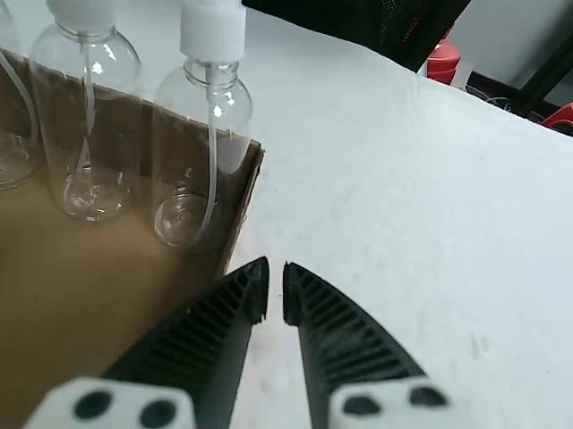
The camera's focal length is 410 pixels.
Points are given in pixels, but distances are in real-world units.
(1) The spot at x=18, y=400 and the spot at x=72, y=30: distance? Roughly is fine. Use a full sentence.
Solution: distance from the spot at x=18, y=400 to the spot at x=72, y=30 is roughly 14 cm
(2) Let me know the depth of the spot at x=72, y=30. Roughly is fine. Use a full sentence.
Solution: The spot at x=72, y=30 appears at a camera distance of 14 cm.
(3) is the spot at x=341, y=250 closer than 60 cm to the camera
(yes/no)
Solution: Yes
